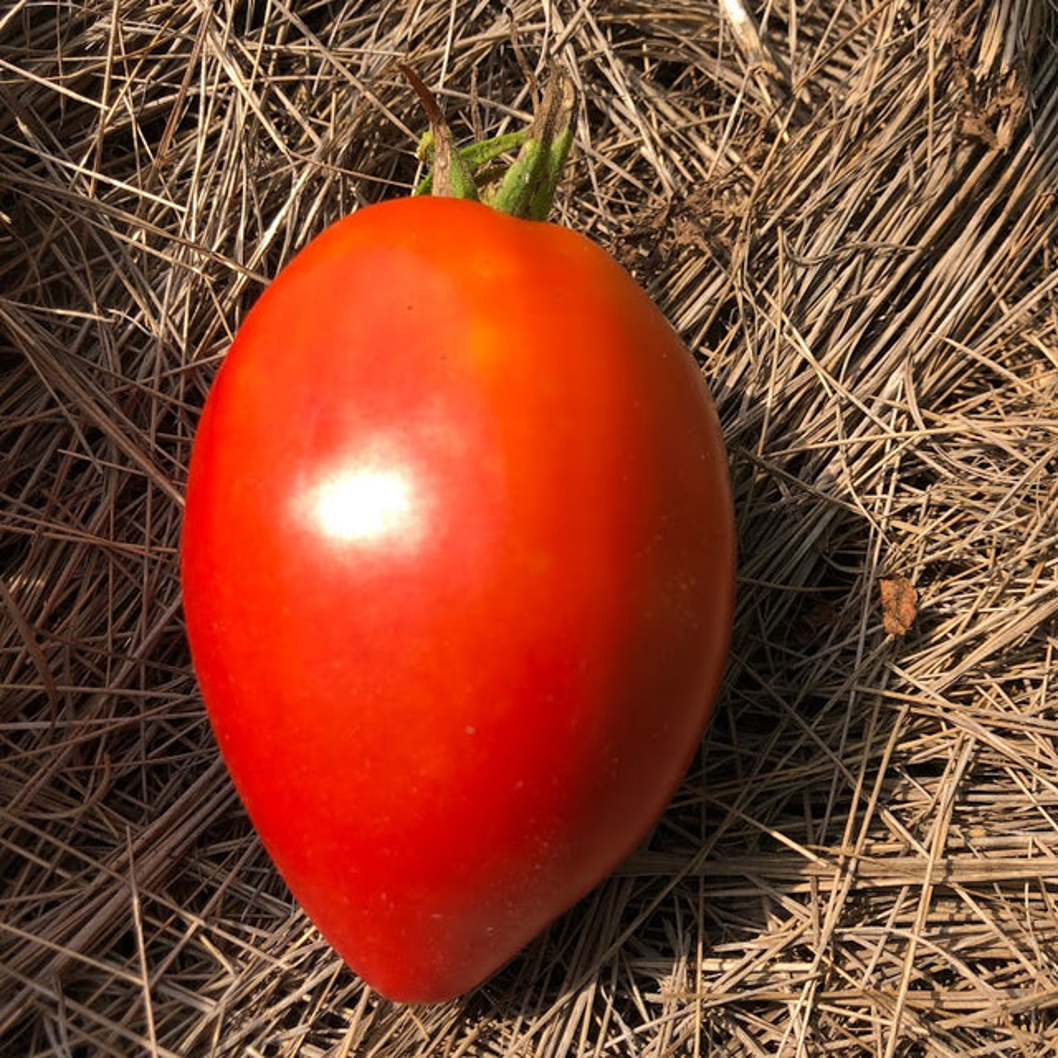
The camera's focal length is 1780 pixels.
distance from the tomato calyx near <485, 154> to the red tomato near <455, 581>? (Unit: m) 0.067 m
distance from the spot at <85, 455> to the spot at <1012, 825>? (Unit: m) 0.148 m
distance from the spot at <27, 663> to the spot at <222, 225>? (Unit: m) 0.073 m
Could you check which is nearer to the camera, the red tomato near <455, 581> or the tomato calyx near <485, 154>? The red tomato
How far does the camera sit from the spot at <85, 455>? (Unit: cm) 27.1 cm
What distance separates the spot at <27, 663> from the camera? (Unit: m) 0.268 m
